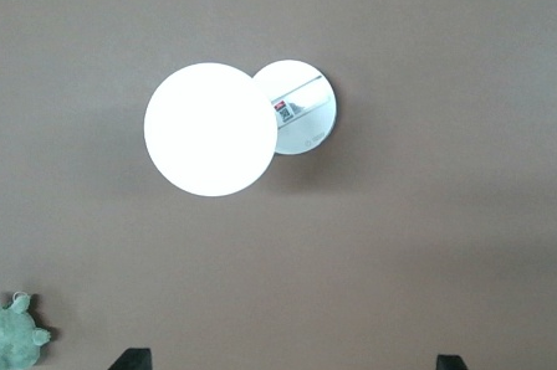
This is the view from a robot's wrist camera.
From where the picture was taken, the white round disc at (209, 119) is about 0.427 meters away.
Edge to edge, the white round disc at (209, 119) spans 0.116 meters.
